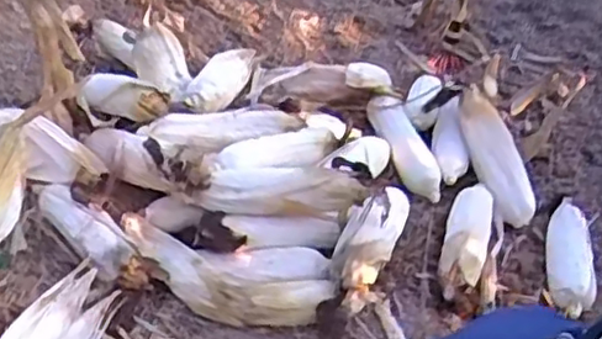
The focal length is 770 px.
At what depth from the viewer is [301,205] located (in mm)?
1057

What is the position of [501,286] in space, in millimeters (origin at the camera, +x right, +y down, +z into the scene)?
(285, 167, 1108)

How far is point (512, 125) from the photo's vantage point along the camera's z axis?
1468mm

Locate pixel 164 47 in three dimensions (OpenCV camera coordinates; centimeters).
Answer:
(-21.7, -19.4, 122.2)

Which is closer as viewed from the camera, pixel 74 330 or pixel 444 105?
pixel 74 330

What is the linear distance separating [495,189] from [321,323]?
401mm

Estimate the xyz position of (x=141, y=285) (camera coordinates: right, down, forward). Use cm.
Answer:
(-20.4, 14.8, 98.5)

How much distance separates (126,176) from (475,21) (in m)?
0.979

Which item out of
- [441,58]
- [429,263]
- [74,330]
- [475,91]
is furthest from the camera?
[441,58]

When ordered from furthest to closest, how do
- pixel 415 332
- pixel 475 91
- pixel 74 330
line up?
pixel 475 91 → pixel 415 332 → pixel 74 330

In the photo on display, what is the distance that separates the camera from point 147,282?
1.015m

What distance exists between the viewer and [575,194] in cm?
132.6

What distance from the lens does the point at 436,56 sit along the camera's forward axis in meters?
1.602

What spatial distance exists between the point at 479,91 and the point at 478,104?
2.4 centimetres

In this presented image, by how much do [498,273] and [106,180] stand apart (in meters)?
0.599

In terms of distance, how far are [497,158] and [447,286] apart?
26.9cm

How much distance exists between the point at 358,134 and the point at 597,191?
1.404ft

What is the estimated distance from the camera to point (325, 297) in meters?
1.017

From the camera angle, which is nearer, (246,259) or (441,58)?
(246,259)

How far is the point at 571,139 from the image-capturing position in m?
1.420

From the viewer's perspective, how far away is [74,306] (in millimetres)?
808

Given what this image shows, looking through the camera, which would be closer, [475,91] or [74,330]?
[74,330]

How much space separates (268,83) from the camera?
1.322 meters
